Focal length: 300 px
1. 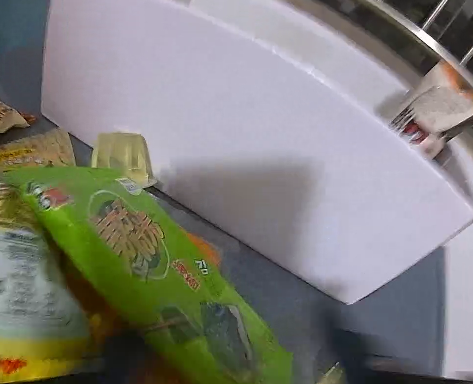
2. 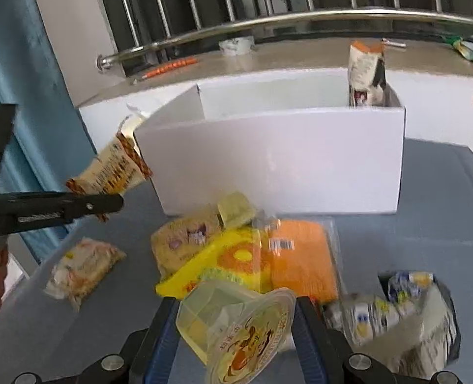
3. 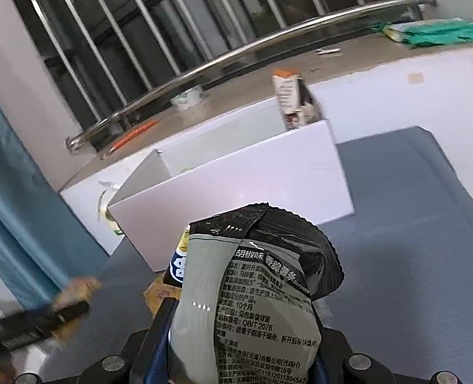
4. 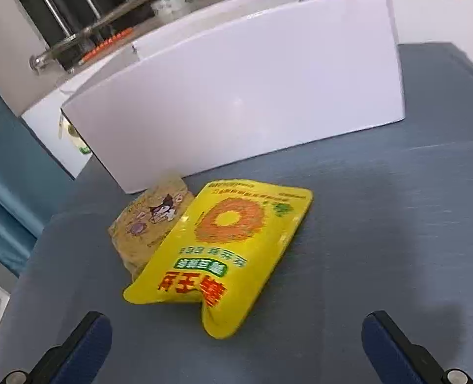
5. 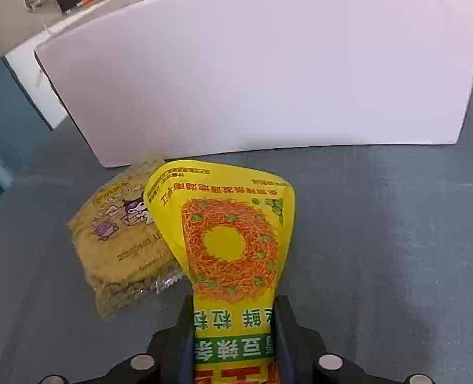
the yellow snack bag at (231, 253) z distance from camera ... 11.7 cm
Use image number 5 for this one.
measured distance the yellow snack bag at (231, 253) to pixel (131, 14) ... 14.0 cm
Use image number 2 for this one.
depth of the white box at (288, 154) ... 29.3 cm
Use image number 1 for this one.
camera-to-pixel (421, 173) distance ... 12.5 cm
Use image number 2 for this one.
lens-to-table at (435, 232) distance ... 26.1 cm
